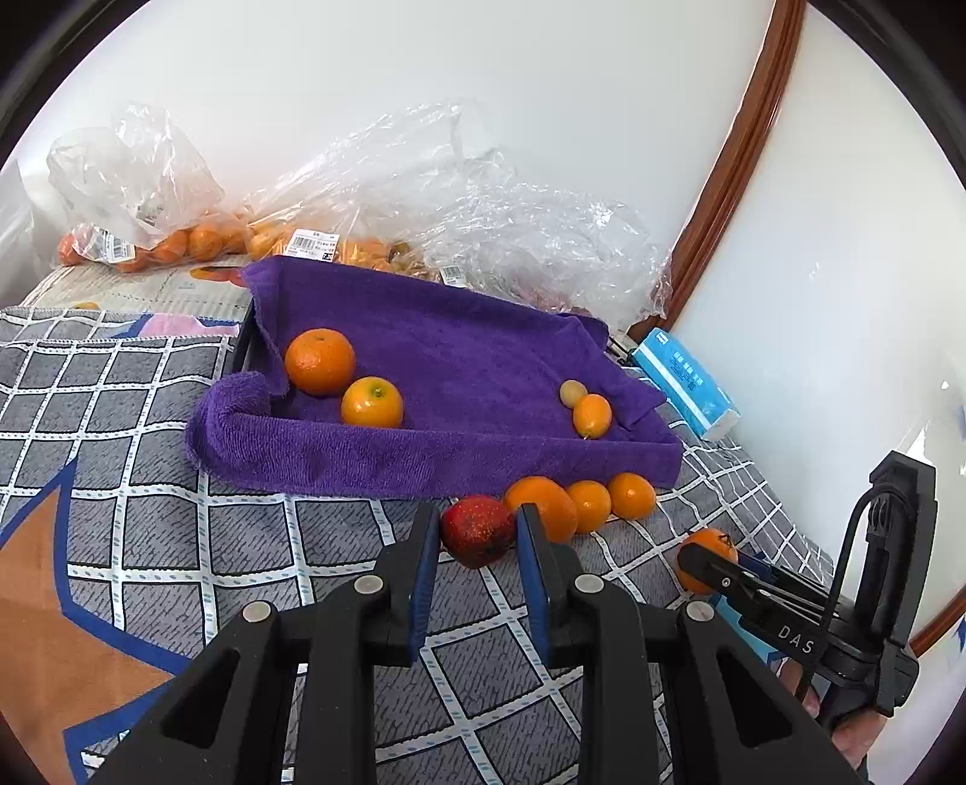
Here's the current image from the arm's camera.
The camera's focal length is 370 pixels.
Give your best guess for how wide the red fruit at <477, 529> is.
Answer:
approx. 0.9 inches
How far is the red fruit at <477, 529> from me, looking through this camera?
Answer:
approx. 4.3 inches
Depth reading at the small orange fruit at <320, 358>?
Answer:
approx. 7.4 inches
Camera distance of the purple towel?
Answer:
approx. 11.9 inches
